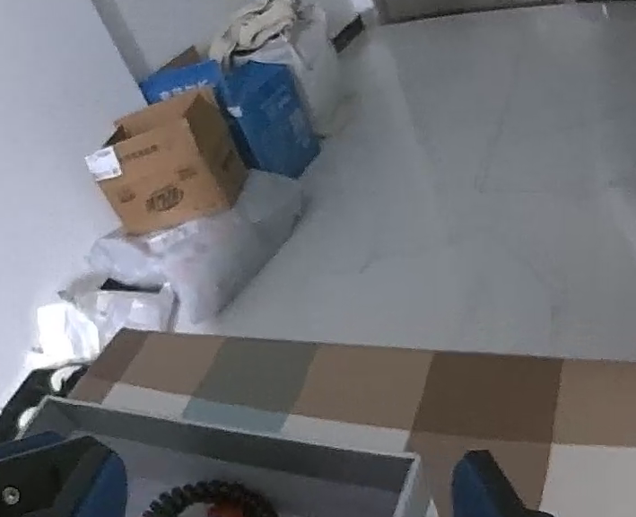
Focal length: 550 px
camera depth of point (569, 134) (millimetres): 1156
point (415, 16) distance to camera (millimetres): 2265
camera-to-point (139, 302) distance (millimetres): 1055
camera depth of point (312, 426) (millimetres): 249
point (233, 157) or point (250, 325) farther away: point (233, 157)
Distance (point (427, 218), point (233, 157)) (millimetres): 422
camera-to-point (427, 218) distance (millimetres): 1079
